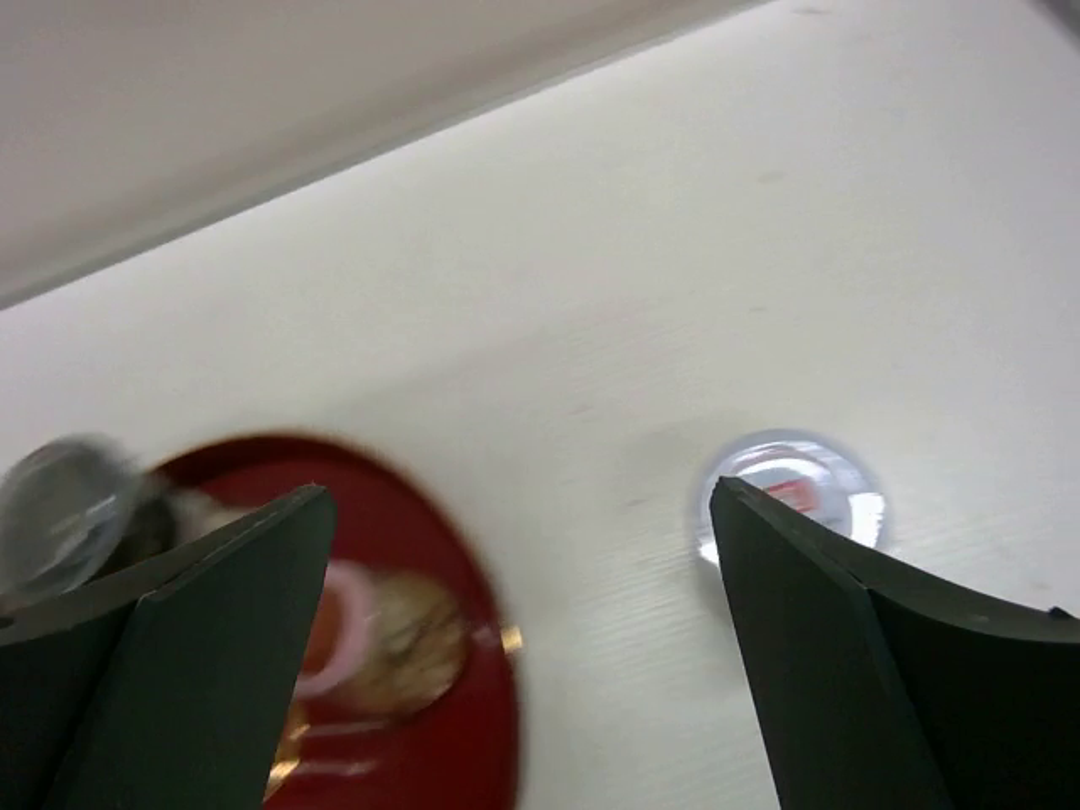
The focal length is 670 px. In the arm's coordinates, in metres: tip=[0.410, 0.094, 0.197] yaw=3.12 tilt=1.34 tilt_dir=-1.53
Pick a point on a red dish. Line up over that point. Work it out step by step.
Red dish: pixel (448, 758)
Going straight down, the gripper lands at: (628, 618)
Offset right in the image ~ -0.083 m
Offset up in the image ~ -0.058 m
Image right, in the arm's axes = (cos(yaw), sin(yaw)) = (cos(3.12), sin(3.12)) = (-1.000, 0.022)
Image up, in the arm's axes = (-sin(yaw), cos(yaw)) = (-0.022, -1.000)
Move = offset right * image right + offset up * image up = -0.083 * (-1.000, 0.022) + (-0.058) * (-0.022, -1.000) = (0.084, 0.056) m
New position = tip + move = (0.410, 0.094) + (0.084, 0.056) = (0.494, 0.150) m
Distance to move = sqrt(0.084**2 + 0.056**2) = 0.101 m
Lined up before moving (within 0.02 m)? 0.101 >= 0.02, so no
